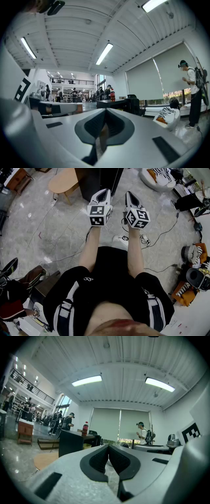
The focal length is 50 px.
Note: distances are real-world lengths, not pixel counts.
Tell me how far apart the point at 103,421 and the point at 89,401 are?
5.252 ft

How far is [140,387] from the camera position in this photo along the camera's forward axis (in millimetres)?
1503

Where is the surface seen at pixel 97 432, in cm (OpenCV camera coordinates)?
(-47.7, 72.2, 269.3)

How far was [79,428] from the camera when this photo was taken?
2746 millimetres

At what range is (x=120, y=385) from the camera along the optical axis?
1.659 metres

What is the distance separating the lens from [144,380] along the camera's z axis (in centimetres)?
117.5

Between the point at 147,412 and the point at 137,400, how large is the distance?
3.492ft

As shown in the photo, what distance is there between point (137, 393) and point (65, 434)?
2672 millimetres

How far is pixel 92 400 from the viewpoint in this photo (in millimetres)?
2955

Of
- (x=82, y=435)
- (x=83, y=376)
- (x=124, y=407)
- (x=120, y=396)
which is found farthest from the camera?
(x=124, y=407)

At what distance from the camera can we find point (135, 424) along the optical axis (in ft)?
8.075

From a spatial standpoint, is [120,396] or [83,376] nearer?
[83,376]

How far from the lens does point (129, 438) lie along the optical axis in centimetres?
236.8

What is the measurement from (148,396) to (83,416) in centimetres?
366.9

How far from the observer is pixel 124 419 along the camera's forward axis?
262.9cm

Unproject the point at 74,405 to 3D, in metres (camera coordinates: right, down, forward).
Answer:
(-2.420, -1.117, 3.313)

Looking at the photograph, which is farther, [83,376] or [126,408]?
[126,408]

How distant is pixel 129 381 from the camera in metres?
1.418

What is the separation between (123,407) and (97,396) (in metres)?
1.547

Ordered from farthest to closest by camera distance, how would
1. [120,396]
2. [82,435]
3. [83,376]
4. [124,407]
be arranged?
[124,407]
[120,396]
[83,376]
[82,435]

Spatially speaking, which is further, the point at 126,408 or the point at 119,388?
the point at 126,408

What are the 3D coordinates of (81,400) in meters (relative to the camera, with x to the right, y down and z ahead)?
(-1.756, -1.340, 3.101)

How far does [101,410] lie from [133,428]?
82.38 inches
